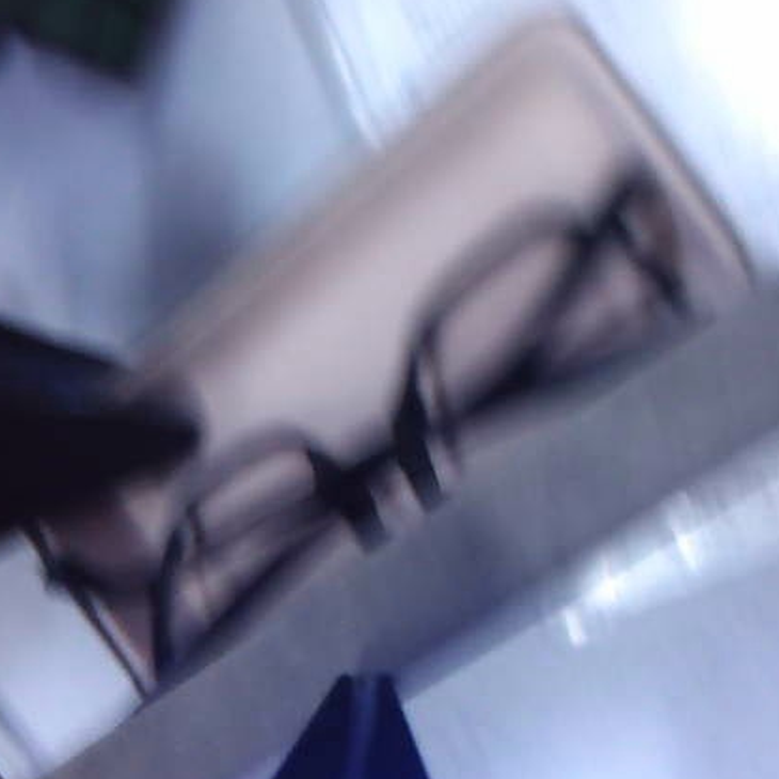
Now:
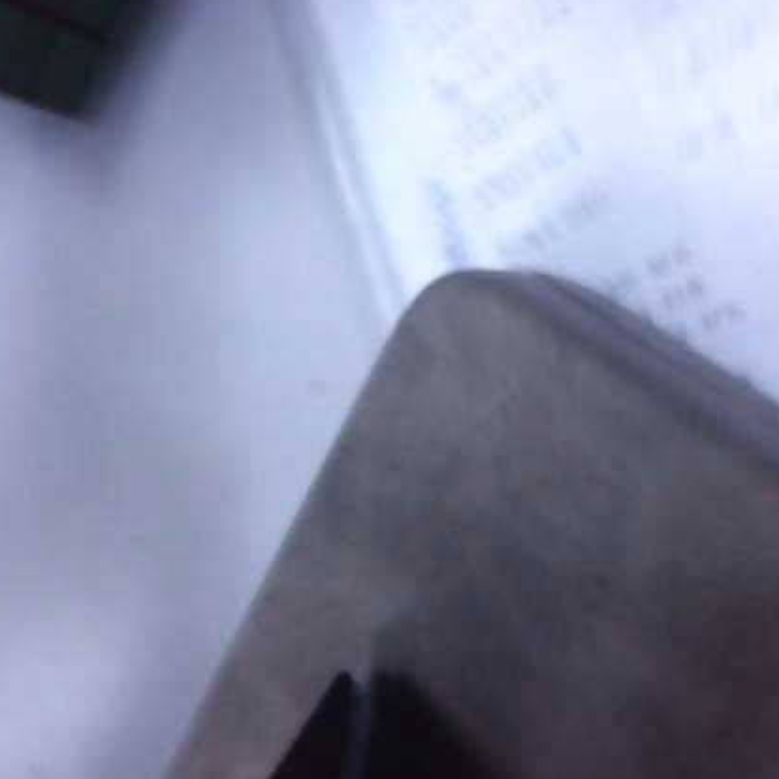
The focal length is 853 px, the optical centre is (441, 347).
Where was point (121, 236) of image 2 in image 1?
[163, 158]
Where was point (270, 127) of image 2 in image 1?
[276, 57]
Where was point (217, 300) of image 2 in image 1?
[244, 192]
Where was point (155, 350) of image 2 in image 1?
[197, 240]
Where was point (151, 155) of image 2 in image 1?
[184, 93]
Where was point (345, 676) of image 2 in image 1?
on the gripper
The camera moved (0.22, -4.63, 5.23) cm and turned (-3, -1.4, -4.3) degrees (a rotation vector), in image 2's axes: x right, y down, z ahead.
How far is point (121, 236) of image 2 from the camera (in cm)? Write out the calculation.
In image 1: (163, 158)
Lens distortion: small
Without the rotation = (163, 158) rotated by (3, 1.4, 4.3) degrees = (199, 92)
Parallax in y = 92 − 236 = -144 px
Pixels from centre = 92 − 347 = -255 px
Depth = (focal length × move down − pixels from centre × move ahead) / parallax = (853 × (-4.63) − (-255) × 5.23) / (-144) = (-3949.39 − (-1333.65)) / (-144) = -2615.74 / (-144) = 18.2 cm
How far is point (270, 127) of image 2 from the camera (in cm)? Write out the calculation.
In image 1: (276, 57)
Lens distortion: small
Without the rotation = (276, 57) rotated by (3, 1.4, 4.3) degrees = (319, -3)
Parallax in y = -3 − 127 = -130 px
Pixels from centre = -3 − 347 = -350 px
Depth = (focal length × move down − pixels from centre × move ahead) / parallax = (853 × (-4.63) − (-350) × 5.23) / (-130) = (-3949.39 − (-1830.5)) / (-130) = -2118.89 / (-130) = 16.3 cm
